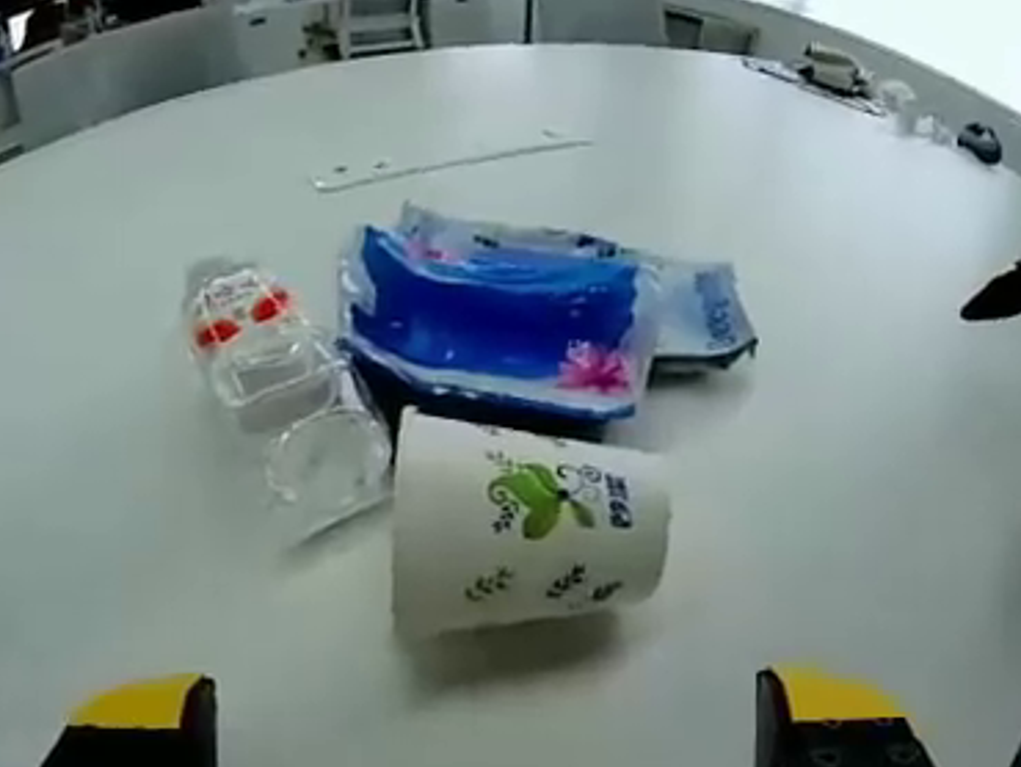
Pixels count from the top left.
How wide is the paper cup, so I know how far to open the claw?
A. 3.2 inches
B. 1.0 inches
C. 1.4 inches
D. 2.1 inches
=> D. 2.1 inches
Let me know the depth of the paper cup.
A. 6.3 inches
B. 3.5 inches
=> A. 6.3 inches
